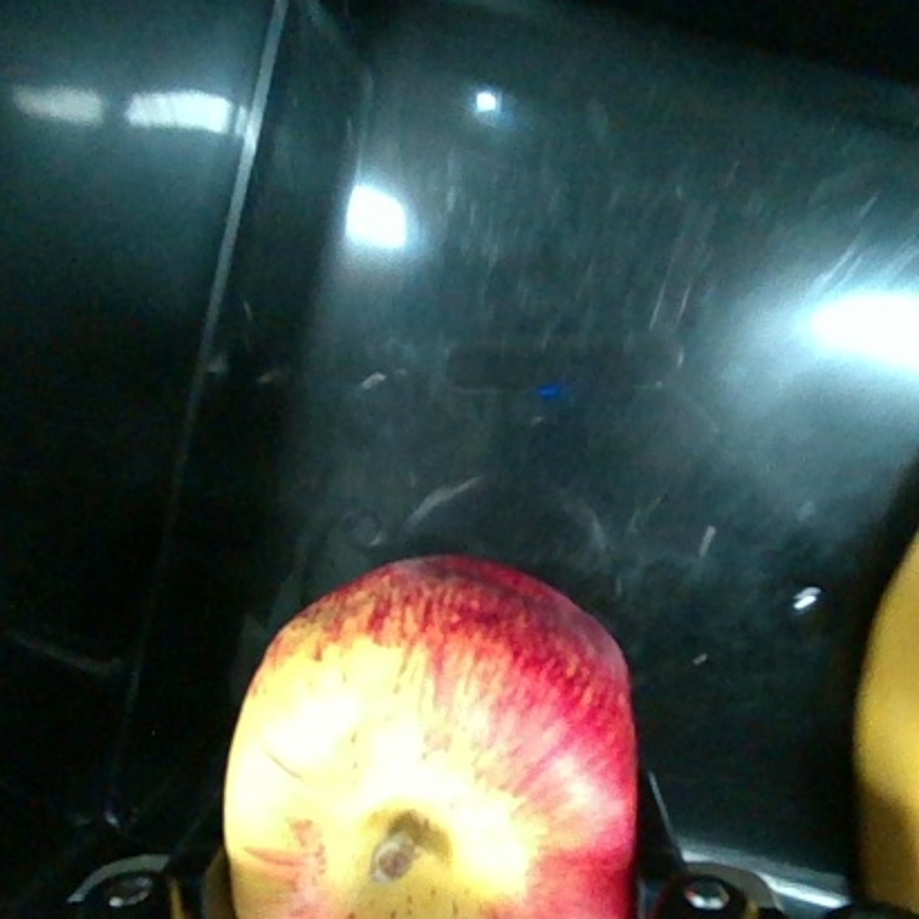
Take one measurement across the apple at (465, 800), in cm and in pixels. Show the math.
Real size: about 6.0 cm
Edges: (225, 800), (637, 800)
Size in the image = 637 - 225 = 412 px
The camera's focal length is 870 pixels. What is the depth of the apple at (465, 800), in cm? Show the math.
Distance from the camera = focal length * real size / size in the image = 870 * 6.0 / 412 = 12.7 cm
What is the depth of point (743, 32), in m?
0.172
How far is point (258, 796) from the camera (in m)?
0.123
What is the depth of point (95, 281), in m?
0.152
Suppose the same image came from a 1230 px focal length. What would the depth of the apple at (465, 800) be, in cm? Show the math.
Distance from the camera = focal length * real size / size in the image = 1230 * 6.0 / 412 = 17.9 cm
